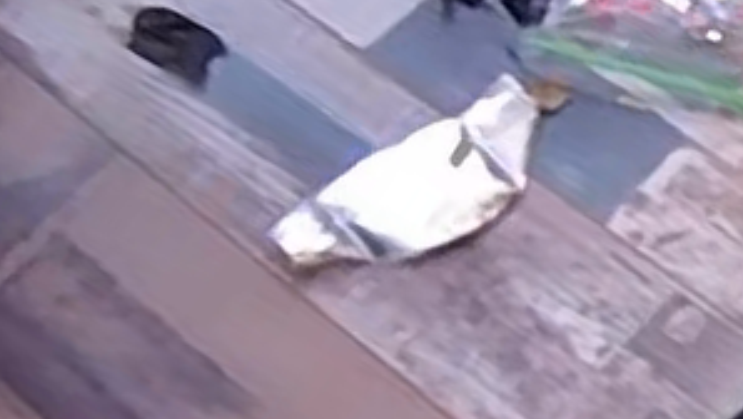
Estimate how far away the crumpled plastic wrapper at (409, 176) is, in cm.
103.9
